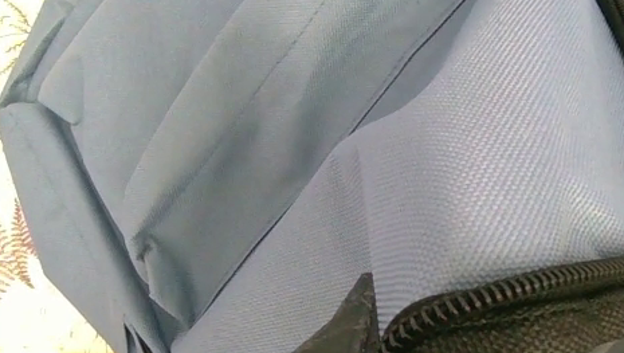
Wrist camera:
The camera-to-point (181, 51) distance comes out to 31.8 cm.
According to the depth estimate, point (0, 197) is 41.8 cm from the camera.
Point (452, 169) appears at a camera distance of 12.5 cm.
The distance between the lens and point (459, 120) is 13.2 cm.
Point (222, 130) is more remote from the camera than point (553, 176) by 17.0 cm.
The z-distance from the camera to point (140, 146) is 32.1 cm.
